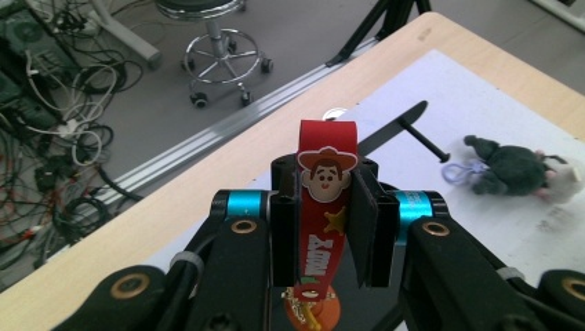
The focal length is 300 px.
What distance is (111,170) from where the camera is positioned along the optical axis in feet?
3.829

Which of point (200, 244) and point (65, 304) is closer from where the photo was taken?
point (200, 244)

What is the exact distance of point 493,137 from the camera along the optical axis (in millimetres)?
439

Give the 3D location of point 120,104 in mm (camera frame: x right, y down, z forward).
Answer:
(-764, -274, 1322)

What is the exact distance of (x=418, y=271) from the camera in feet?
0.219

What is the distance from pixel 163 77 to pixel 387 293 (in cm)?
138.7

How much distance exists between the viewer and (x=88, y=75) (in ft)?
4.501

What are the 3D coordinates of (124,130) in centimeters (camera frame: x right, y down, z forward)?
(-70.7, -14.9, 125.4)

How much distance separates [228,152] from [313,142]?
1.219ft

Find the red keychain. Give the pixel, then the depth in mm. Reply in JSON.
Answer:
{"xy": [327, 200], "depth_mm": 102}

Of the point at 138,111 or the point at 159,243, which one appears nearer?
the point at 159,243

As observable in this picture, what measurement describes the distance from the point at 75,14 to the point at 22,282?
1.683m

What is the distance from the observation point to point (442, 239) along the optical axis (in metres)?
0.066

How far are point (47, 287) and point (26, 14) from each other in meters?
1.264

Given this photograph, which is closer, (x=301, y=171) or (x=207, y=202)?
(x=301, y=171)

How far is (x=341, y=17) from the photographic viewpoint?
5.207 ft

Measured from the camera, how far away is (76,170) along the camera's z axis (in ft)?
3.762

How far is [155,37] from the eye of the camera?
5.004ft
